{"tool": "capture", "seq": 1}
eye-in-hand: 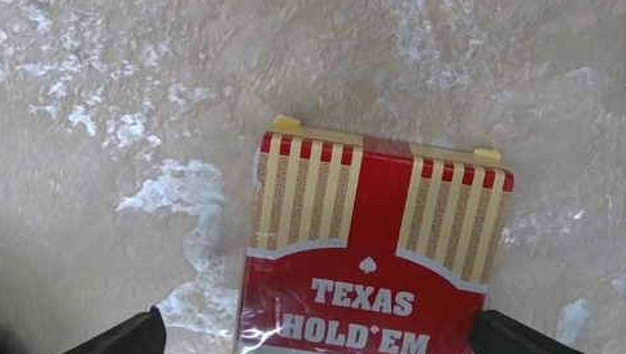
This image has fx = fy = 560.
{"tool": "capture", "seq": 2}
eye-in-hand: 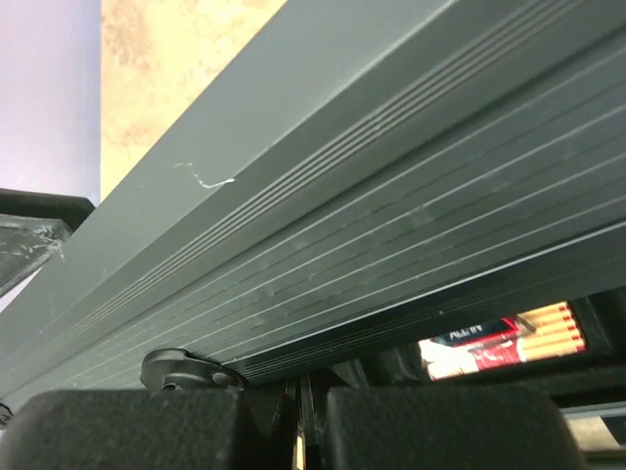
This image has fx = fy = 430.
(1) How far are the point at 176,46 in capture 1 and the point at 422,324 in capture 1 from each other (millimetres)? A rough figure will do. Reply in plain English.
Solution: The distance separating the point at 176,46 in capture 1 and the point at 422,324 in capture 1 is roughly 103 mm.
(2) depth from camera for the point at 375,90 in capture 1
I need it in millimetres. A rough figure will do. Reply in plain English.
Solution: Measured from the camera, the point at 375,90 in capture 1 is 157 mm away.
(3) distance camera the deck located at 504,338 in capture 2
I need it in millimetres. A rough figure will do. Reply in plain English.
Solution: The camera sees the deck located at 504,338 in capture 2 at a depth of 239 mm.
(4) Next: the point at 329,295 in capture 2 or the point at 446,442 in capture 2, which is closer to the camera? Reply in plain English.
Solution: For the point at 329,295 in capture 2 versus the point at 446,442 in capture 2, closer to the camera is the point at 446,442 in capture 2.
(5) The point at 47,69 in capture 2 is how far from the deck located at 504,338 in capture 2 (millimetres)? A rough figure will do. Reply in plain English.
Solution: As the crow flies, the deck located at 504,338 in capture 2 to the point at 47,69 in capture 2 is 600 mm.
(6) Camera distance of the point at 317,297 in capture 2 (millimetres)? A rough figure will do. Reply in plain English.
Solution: The picture puts the point at 317,297 in capture 2 at a depth of 84 mm.
